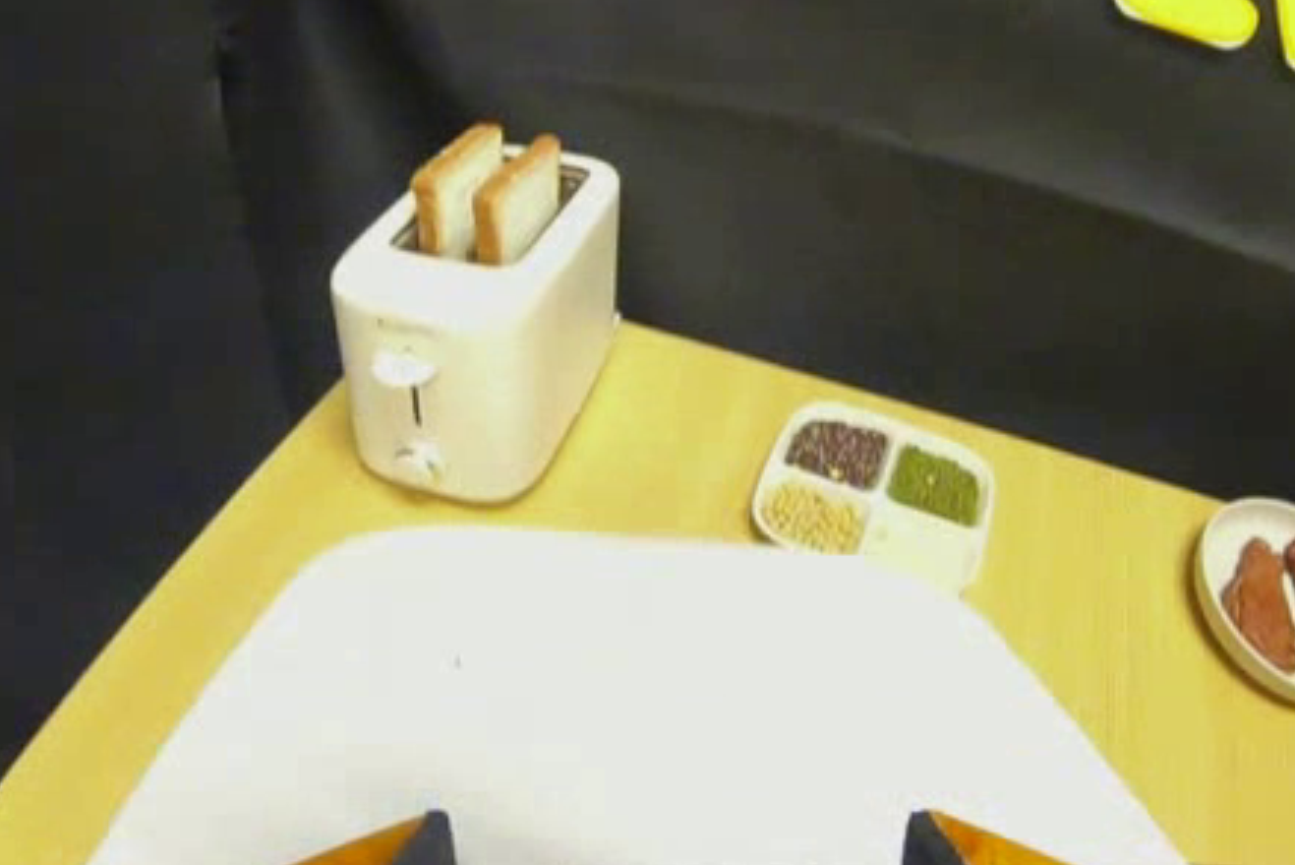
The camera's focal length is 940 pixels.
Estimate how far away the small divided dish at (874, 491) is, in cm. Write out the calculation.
Physical span ≈ 14.5 cm
Edges: (764, 460), (989, 522)
Span in pixels = √((989 - 764)² + (522 - 460)²) = 233 px
Depth = focal length × physical span / span in pixels = 940 × 14.5 / 233 = 58.5 cm
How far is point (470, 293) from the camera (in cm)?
44.5
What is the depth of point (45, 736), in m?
0.360
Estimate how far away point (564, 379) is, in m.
0.549
